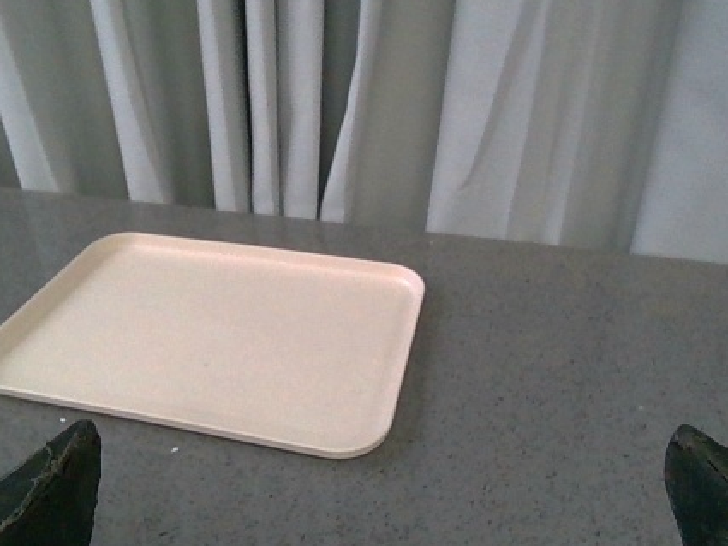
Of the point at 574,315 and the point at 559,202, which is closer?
the point at 574,315

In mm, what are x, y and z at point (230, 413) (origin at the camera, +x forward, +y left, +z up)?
(447, 89, -93)

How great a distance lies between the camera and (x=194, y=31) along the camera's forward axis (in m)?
0.636

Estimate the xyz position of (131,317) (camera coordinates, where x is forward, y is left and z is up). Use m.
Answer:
(0.543, 0.189, -0.036)

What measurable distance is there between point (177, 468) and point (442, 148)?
0.362 meters

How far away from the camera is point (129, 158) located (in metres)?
0.709

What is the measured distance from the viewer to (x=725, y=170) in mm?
577

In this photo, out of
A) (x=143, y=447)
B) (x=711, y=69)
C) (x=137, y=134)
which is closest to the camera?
(x=143, y=447)

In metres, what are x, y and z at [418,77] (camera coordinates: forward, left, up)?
(0.612, -0.048, 0.173)

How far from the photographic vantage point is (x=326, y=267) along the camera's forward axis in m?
0.610

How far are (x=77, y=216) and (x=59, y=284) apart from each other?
6.37 inches

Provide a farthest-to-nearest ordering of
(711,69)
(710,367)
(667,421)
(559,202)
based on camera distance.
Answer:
(559,202) → (711,69) → (710,367) → (667,421)

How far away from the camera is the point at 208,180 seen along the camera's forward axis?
725 mm

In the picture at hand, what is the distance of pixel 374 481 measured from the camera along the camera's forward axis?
1.319 feet

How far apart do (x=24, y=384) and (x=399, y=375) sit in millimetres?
266

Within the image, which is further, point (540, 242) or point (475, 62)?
point (540, 242)

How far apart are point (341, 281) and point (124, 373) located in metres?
0.203

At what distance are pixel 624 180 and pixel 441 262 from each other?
181 millimetres

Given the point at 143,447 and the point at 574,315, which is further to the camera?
the point at 574,315

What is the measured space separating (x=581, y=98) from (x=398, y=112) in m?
0.158

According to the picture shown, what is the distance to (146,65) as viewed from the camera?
2.155 feet

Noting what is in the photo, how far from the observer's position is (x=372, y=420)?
446mm

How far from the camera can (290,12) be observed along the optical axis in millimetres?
584
